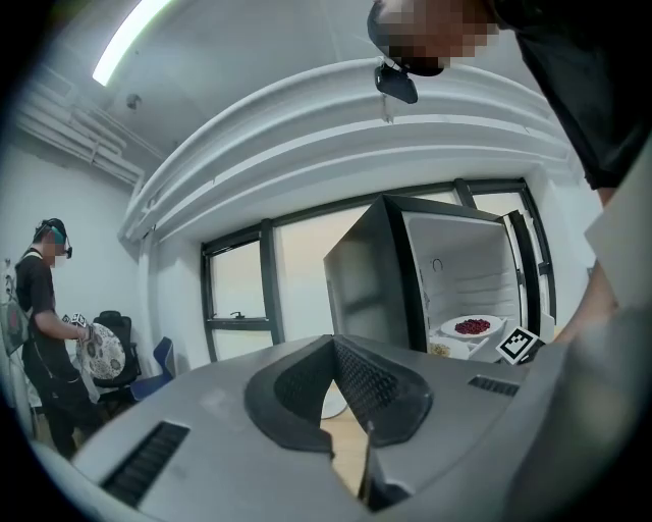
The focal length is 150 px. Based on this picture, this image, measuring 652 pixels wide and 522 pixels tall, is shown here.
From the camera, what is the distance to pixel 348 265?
0.903ft

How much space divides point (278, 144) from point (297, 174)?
9.81 inches

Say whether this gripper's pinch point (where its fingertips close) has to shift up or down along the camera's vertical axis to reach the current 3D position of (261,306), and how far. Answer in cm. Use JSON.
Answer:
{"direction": "down", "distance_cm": 33.2}

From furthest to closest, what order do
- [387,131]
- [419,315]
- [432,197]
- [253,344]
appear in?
1. [253,344]
2. [432,197]
3. [387,131]
4. [419,315]

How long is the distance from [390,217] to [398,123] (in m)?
1.027

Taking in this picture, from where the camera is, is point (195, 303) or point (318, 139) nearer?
point (318, 139)

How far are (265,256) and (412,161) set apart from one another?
1.254 m

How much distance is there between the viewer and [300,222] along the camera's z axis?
4.079 feet

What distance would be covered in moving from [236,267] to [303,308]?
75.7 cm

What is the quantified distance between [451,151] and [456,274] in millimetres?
947

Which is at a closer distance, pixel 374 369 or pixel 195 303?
pixel 374 369

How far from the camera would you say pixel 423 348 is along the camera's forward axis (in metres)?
0.134

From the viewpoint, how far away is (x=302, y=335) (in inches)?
44.02

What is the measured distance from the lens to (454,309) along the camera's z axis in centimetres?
40.5

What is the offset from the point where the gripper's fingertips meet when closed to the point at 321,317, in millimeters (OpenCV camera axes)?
(-61, 367, 995)

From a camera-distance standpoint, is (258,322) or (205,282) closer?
(258,322)

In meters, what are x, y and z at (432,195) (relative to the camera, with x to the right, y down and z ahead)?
(0.825, -0.524, 1.034)

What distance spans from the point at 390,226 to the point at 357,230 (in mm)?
80

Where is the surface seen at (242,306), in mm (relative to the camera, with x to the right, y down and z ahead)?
(-782, 415, 1275)

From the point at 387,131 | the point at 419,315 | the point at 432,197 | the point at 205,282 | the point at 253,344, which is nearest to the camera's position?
the point at 419,315

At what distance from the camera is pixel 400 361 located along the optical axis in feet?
0.218

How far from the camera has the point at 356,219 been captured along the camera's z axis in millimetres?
1141

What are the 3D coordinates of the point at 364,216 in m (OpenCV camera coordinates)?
(0.049, -0.061, 0.202)

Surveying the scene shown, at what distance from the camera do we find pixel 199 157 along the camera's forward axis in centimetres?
69.1

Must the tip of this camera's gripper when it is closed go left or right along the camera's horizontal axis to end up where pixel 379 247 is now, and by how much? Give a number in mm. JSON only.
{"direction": "right", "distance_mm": 52}

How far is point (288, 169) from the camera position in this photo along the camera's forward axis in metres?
0.972

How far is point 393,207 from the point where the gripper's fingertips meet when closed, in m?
0.138
